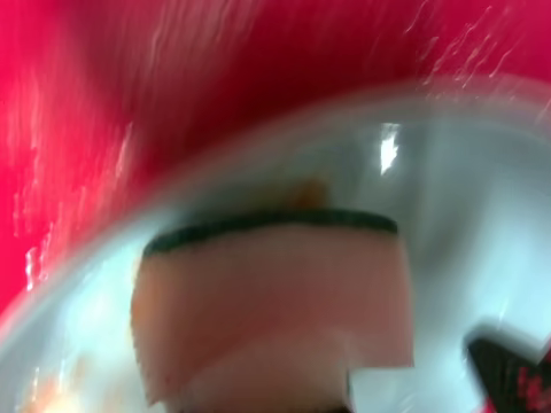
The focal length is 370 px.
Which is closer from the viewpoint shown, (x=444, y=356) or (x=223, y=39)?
(x=223, y=39)

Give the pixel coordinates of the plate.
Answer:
(498, 231)

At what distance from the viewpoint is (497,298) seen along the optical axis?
150 millimetres

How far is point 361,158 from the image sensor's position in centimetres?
10.4

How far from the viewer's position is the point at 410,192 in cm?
11.6

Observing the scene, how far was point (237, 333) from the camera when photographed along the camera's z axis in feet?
0.27

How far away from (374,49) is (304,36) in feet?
0.06

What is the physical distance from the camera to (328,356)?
0.268ft

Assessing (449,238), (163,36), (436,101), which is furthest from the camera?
(449,238)

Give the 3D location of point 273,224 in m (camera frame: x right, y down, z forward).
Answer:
(0.000, 0.004, 0.087)

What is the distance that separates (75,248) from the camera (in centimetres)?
9.0

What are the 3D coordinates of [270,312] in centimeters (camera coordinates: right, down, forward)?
(-0.1, 2.3, 8.2)

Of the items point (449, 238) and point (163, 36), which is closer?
point (163, 36)

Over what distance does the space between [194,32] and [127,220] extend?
0.05 meters

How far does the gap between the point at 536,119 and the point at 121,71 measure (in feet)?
0.40

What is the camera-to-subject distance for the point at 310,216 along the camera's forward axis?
89 millimetres

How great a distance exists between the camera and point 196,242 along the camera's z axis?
8.8 centimetres
